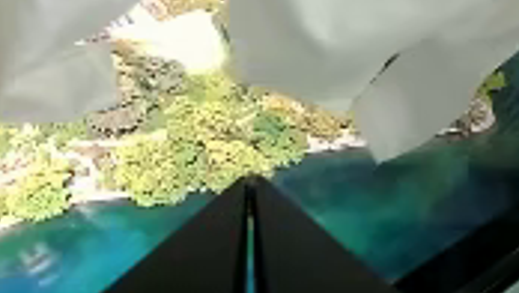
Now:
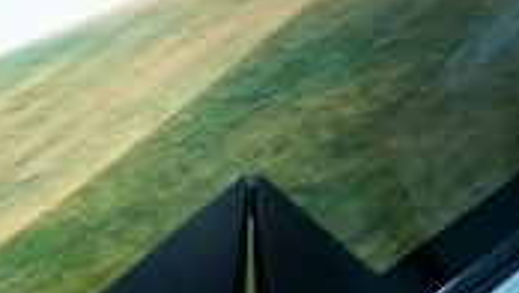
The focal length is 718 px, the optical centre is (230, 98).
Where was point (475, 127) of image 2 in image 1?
[401, 206]
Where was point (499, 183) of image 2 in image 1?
[422, 257]
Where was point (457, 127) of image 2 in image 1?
[385, 205]
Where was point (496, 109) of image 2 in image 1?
[419, 191]
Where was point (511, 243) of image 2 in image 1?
out of view
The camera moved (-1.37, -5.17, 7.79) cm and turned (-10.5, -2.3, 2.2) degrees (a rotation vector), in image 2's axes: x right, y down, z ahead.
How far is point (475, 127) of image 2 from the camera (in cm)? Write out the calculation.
Match in image 1: (401, 206)
Lens distortion: small
Corrected for the turn = (401, 206) rotated by (10.5, 2.3, -2.2) degrees = (432, 67)
Shift in y = 67 - 127 = -60 px
Pixels from centre = 67 - 98 = -31 px
Depth = (focal length * move down - pixels from centre * move ahead) / shift = (718 * (-5.17) - (-31) * 7.79) / (-60) = (-3712.06 - (-241.49)) / (-60) = -3470.57 / (-60) = 57.8 cm
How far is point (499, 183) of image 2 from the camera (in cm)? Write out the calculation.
Match in image 1: (422, 257)
Lens distortion: small
Corrected for the turn = (422, 257) rotated by (10.5, 2.3, -2.2) degrees = (452, 116)
Shift in y = 116 - 183 = -67 px
Pixels from centre = 116 - 98 = 18 px
Depth = (focal length * move down - pixels from centre * move ahead) / shift = (718 * (-5.17) - 18 * 7.79) / (-67) = (-3712.06 - 140.22) / (-67) = -3852.28 / (-67) = 57.5 cm
